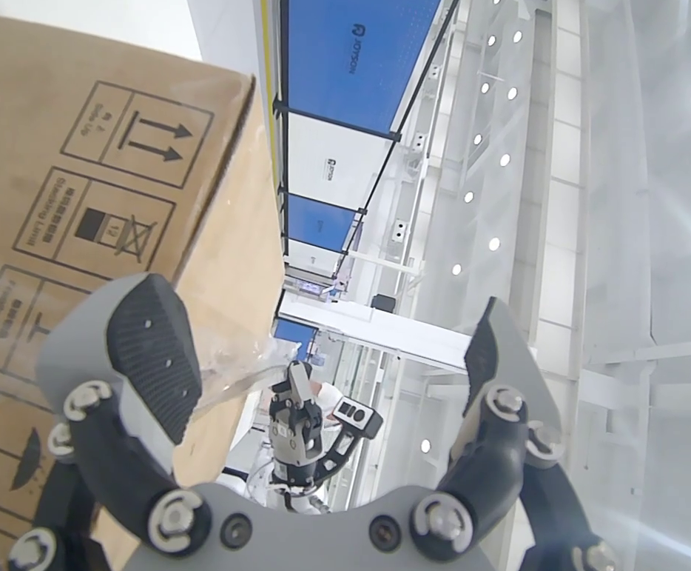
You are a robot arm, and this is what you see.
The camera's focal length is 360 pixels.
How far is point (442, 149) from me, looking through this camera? About 678.8 centimetres
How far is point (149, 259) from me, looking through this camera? About 10.7 centimetres
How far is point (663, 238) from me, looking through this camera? About 403.9 centimetres
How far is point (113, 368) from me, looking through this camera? About 7.6 centimetres
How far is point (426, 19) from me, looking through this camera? About 211.8 centimetres
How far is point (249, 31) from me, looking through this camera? About 200.6 centimetres
